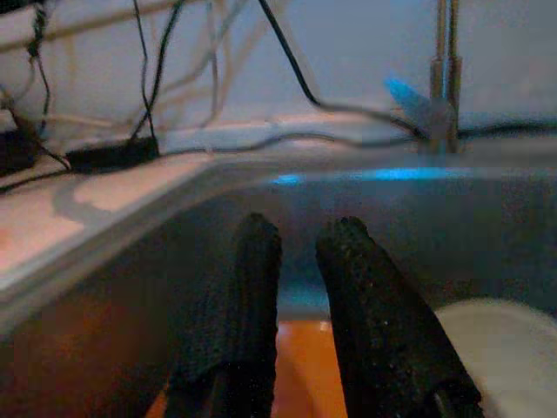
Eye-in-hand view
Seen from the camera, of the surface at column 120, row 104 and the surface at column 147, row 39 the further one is the surface at column 120, row 104.
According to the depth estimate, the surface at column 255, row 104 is 44.1 centimetres from the camera.
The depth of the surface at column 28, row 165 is 59.7 centimetres.
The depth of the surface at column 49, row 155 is 58.3 centimetres.
